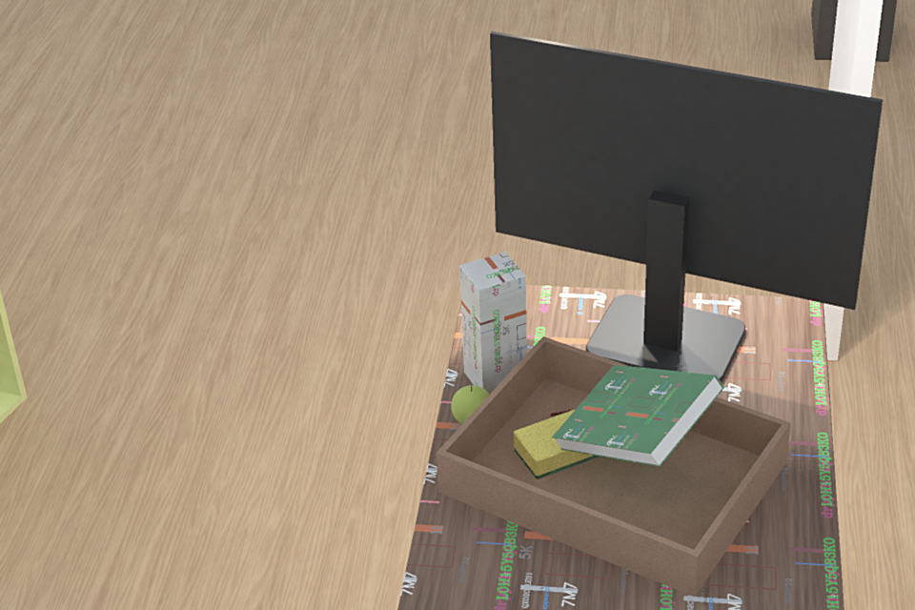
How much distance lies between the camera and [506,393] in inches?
98.64

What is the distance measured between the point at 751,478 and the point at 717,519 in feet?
0.31

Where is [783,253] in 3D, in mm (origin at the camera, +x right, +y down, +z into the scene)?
(474, -75, 2488)

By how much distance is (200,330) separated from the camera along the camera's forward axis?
4.17 m

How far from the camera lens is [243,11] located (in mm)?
5488

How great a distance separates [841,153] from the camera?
2355 millimetres

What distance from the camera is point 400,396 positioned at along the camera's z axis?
3.95 metres

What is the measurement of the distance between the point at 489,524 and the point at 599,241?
0.50m

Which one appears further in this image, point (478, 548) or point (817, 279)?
point (817, 279)

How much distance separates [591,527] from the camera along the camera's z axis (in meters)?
2.29

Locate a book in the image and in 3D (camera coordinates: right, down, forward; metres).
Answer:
[638,414], at (0.246, 0.149, 2.334)

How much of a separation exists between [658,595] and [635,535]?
0.283 feet

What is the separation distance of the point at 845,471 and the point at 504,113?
1.52 m

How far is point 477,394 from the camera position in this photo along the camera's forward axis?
251.0cm

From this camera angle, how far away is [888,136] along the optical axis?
475.3cm

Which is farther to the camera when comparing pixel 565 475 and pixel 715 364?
pixel 715 364

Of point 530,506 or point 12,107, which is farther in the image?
point 12,107

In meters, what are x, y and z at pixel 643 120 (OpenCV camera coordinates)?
(0.267, -0.264, 2.454)
